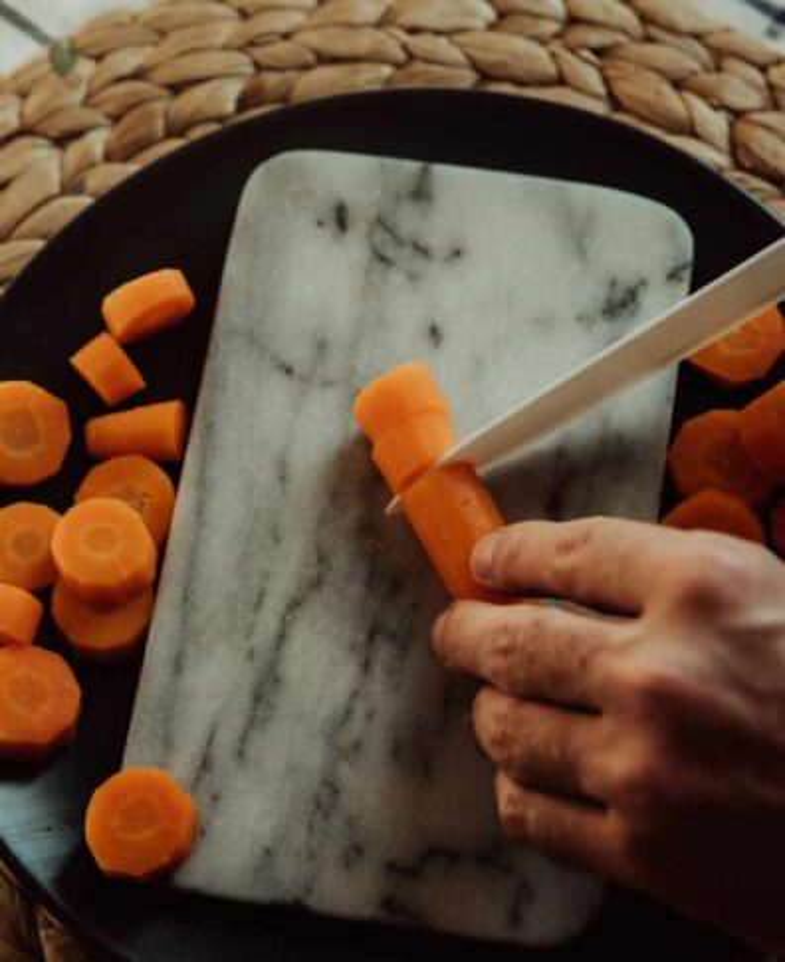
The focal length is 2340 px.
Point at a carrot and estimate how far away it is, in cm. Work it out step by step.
Location: (419, 488)
Endpoints: (387, 373), (482, 600)
Apparent span = √((482 - 387)² + (600 - 373)²) = 246 px
Real span ≈ 6.3 cm
Depth = focal length · real span / apparent span = 2340 · 6.3 / 246 = 59.9 cm
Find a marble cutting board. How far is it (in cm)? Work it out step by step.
Location: (351, 582)
Endpoints: (298, 903), (458, 171)
Apparent span = √((458 - 298)² + (903 - 171)²) = 749 px
Real span ≈ 19.9 cm
Depth = focal length · real span / apparent span = 2340 · 19.9 / 749 = 62.2 cm
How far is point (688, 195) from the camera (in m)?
0.650
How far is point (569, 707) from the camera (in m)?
0.553
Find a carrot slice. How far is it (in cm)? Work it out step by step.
Location: (139, 824)
Endpoints: (112, 875), (167, 774)
Apparent span = √((167 - 112)² + (875 - 774)²) = 115 px
Real span ≈ 2.9 cm
Depth = focal length · real span / apparent span = 2340 · 2.9 / 115 = 59.0 cm
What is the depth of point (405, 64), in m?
0.690
